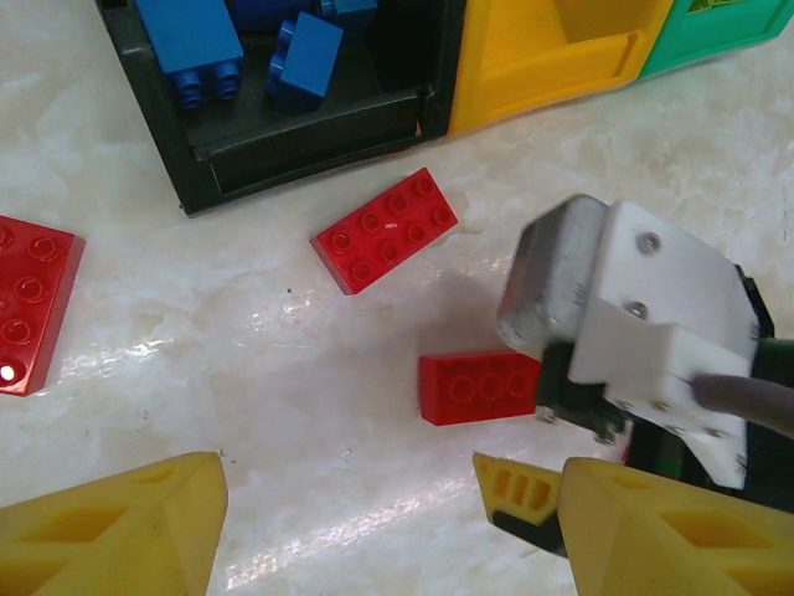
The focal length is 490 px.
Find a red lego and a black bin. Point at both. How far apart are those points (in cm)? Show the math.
Red lego: at (386, 229), depth: about 22.6 cm
Black bin: at (287, 138), depth: about 18.8 cm
Difference in the image plane: about 4.8 cm
Depth difference = 22.6 - 18.8 = 3.8 cm
Total distance = sqrt(difference in the image plane^2 + depth difference^2) = sqrt(4.8^2 + 3.8^2) = 6.1 cm
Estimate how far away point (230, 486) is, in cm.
22.0
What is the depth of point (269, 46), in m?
0.224
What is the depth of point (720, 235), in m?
0.323
